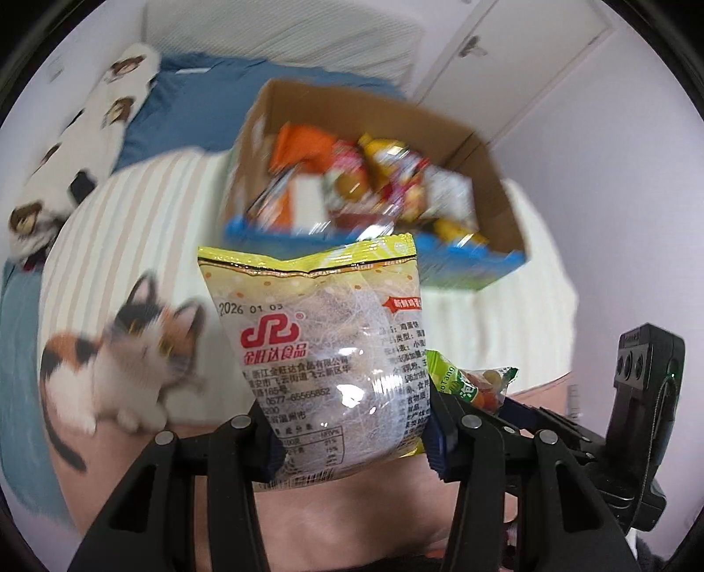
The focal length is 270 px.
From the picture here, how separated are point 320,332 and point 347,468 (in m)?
0.049

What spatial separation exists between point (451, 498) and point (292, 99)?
0.601 metres

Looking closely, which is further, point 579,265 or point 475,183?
point 579,265

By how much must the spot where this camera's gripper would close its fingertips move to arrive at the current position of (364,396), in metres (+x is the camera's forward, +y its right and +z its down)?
(-0.054, 0.003, -0.006)

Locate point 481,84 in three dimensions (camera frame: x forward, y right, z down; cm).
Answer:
(125.6, 86.3, -147.7)

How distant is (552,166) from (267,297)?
213.4 cm

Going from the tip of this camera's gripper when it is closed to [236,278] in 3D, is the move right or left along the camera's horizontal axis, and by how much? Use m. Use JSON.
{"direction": "left", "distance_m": 0.032}

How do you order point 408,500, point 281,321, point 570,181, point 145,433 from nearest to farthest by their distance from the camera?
point 281,321 → point 145,433 → point 408,500 → point 570,181

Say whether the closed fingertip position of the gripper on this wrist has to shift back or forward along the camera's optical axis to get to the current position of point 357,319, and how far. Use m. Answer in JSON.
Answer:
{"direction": "back", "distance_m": 0.051}

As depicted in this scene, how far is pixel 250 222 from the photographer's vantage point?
0.259m

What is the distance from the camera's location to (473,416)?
75mm

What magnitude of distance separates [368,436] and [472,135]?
1.500ft

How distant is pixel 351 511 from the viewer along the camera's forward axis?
25.1 centimetres

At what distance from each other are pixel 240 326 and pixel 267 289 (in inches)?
0.49

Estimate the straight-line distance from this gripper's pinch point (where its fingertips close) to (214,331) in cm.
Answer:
18.5

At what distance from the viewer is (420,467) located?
29.6 centimetres

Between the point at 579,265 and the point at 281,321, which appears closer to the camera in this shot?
the point at 281,321

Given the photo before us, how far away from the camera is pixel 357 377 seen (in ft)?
0.252

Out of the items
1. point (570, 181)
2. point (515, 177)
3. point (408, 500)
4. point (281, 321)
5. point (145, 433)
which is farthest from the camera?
point (515, 177)

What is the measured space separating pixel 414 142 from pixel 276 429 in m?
0.442

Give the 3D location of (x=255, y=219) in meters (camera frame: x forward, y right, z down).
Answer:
(0.256, -0.102, -0.083)

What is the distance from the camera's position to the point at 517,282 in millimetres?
394

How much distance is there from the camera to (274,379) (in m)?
0.068

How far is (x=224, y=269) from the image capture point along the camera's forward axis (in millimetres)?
67

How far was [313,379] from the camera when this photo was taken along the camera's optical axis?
2.83 inches

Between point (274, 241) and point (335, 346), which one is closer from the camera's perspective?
point (335, 346)

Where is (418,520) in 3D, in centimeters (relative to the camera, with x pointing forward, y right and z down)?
(26.9, 8.6, 30.0)
